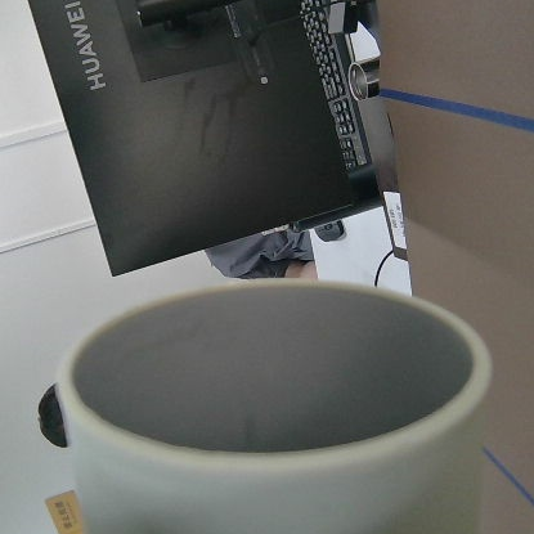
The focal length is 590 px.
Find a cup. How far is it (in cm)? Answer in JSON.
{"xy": [276, 411], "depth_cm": 15.3}
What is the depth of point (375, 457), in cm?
8.3
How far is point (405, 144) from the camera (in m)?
0.643
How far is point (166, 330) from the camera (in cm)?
14.9
